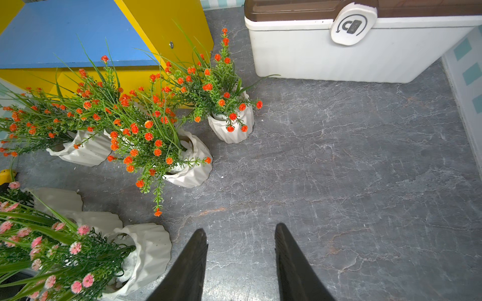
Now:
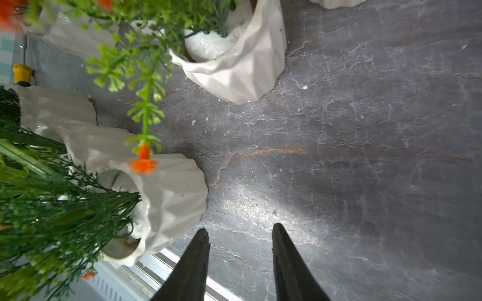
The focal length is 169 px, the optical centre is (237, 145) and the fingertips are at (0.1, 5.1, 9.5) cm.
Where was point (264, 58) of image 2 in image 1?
[199, 169]
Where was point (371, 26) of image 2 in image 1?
[245, 150]
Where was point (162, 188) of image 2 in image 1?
[146, 240]
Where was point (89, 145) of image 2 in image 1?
[92, 223]
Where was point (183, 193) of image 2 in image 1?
[157, 244]
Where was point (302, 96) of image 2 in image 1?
[221, 181]
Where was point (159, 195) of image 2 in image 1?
[144, 244]
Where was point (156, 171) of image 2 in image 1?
[143, 231]
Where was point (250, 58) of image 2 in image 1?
[192, 171]
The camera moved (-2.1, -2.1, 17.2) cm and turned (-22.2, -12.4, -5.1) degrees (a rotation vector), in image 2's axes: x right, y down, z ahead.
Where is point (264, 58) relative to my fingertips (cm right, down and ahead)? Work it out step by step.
Same point in image 1: (199, 169)
Lens distortion: small, but non-square pixels can throw off triangulation
Depth by eye ~ 12.5 cm
Right of the camera ~ 2.1 cm
Down from the camera ~ -6.0 cm
From the fingertips = (right, down, depth) - fingertips = (2.1, -6.0, 12.5) - (0.1, 5.1, 9.5) = (2.0, -11.1, 3.0) cm
Between the fingers? no
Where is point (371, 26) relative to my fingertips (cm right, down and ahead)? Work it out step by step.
Same point in image 1: (245, 150)
Lens distortion: small
Without the rotation = (245, 150) rotated by (22.2, 12.4, 5.1) degrees = (288, 83)
Parallax in x = 288 - 371 = -83 px
Pixels from centre = 288 - 237 = 51 px
Depth = (focal length * move right - pixels from centre * move ahead) / parallax = (169 * (-2.1) - 51 * 17.2) / (-83) = (-354.9 - 877.2) / (-83) = -1232.1 / (-83) = 14.8 cm
Right of the camera ~ 11.9 cm
Down from the camera ~ -9.8 cm
From the fingertips = (right, down, depth) - fingertips = (11.9, -9.8, 14.8) - (0.1, 5.1, 9.5) = (11.8, -14.9, 5.3) cm
Between the fingers? no
